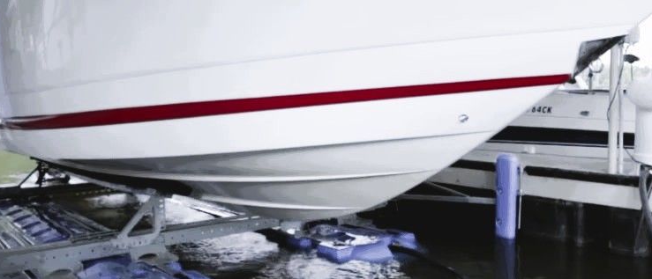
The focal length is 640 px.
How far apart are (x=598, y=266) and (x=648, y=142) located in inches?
32.8

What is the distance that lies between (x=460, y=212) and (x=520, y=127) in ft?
3.11

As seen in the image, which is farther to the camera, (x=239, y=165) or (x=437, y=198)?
(x=437, y=198)

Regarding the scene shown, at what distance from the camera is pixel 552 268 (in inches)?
158

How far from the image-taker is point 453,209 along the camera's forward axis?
5585 millimetres

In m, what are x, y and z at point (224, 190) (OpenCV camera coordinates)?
(-0.46, 0.23, 2.88)

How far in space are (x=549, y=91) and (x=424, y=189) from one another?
321cm

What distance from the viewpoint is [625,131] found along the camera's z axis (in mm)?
5221

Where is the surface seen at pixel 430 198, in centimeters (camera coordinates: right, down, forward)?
(81, 46, 500)

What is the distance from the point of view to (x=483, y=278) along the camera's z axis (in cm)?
386

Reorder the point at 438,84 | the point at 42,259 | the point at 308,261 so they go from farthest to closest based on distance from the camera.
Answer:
the point at 308,261 > the point at 42,259 > the point at 438,84

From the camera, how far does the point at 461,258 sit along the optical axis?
4336 millimetres

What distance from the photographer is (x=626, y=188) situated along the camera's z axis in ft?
13.5

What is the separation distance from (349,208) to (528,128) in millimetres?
3291

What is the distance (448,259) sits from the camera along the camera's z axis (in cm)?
433

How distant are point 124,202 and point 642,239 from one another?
4786 millimetres

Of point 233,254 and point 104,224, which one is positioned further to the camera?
point 104,224

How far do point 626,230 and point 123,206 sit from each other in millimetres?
4545

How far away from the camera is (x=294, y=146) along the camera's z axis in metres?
2.44

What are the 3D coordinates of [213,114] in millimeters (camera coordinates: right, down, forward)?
(-424, -93, 2432)

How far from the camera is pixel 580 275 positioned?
3.87 m

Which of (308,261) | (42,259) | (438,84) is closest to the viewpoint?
(438,84)
